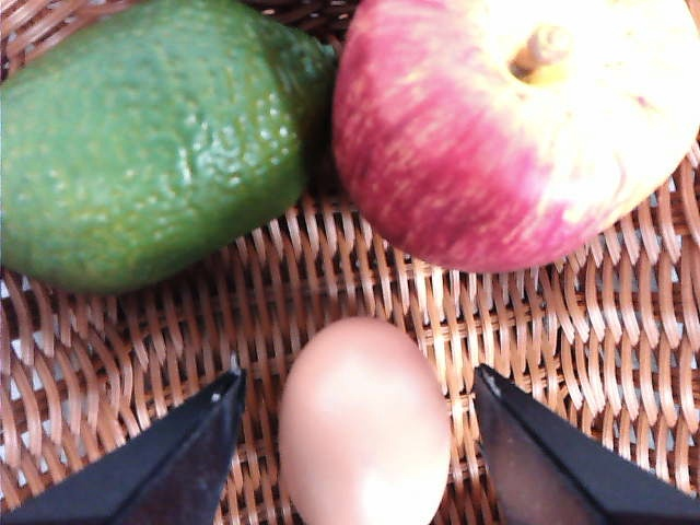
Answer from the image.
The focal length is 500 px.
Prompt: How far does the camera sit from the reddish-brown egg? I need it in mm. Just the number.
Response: 114

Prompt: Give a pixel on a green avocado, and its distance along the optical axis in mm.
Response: (143, 143), 91 mm

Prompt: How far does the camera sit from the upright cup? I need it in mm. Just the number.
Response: Not in the image.

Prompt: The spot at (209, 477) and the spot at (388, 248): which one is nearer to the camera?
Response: spot at (209, 477)

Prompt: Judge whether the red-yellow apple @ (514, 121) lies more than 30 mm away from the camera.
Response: Yep.

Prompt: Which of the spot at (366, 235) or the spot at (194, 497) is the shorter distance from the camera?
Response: spot at (194, 497)

